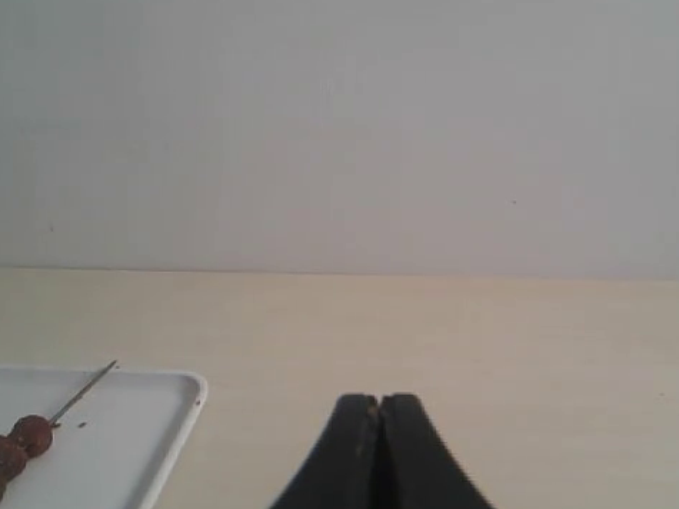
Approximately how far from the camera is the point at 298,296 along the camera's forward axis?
633 millimetres

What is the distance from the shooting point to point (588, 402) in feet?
1.58

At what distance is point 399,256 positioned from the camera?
2.248 feet

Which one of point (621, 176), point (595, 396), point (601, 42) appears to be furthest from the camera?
point (621, 176)

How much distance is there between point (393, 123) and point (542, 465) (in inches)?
12.79

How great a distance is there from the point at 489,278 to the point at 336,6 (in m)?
0.28

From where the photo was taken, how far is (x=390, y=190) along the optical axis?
655 mm

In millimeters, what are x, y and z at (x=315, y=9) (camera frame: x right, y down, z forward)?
(-20, -204, 589)

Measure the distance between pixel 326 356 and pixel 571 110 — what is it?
297 millimetres

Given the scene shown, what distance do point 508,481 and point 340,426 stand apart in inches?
13.47

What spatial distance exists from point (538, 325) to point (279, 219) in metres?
0.26

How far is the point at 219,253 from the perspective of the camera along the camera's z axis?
27.86 inches

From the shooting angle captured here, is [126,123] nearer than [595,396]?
No

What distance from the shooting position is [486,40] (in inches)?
22.90

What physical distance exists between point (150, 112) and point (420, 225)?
0.27 m

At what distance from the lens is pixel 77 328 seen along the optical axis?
22.77 inches

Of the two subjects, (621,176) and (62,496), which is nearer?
(62,496)

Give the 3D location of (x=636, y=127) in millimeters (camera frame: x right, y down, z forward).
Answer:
(257, -109, 598)

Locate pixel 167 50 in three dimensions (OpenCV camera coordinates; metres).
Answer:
(-0.148, -0.177, 0.622)

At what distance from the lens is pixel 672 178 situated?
2.014 feet

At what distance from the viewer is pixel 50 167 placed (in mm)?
688

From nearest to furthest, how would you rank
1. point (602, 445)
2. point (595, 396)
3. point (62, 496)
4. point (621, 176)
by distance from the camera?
point (62, 496) → point (602, 445) → point (595, 396) → point (621, 176)
